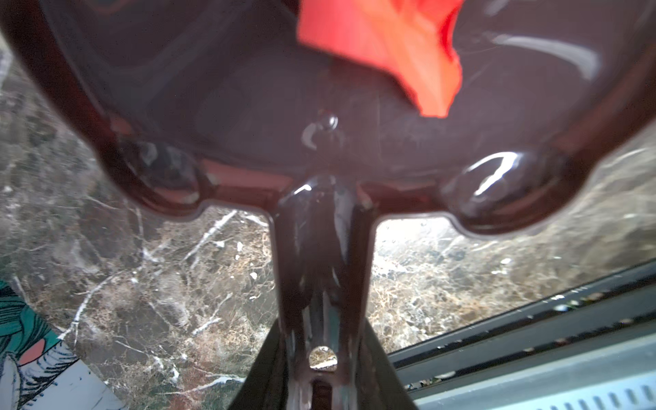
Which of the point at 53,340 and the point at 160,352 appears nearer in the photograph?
the point at 160,352

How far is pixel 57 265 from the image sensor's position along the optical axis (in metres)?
0.275

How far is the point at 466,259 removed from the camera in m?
0.185

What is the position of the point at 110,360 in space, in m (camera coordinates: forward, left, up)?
(0.312, 0.286, -0.206)

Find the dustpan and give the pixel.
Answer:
(248,89)

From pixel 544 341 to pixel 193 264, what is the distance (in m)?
0.326

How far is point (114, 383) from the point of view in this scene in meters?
0.327

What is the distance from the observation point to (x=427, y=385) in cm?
23.0

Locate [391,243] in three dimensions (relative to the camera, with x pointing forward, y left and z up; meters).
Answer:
(0.192, -0.059, -0.035)

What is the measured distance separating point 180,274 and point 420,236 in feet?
0.791

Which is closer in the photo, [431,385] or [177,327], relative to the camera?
[431,385]

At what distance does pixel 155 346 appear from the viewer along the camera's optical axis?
28.7 centimetres

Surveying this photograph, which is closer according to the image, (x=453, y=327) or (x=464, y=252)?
(x=464, y=252)

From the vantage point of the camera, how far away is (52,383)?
1.099 ft

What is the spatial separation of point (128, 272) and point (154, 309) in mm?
49

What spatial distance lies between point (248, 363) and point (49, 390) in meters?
0.323

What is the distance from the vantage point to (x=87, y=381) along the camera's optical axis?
36.4 centimetres

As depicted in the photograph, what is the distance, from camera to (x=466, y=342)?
20.9 cm
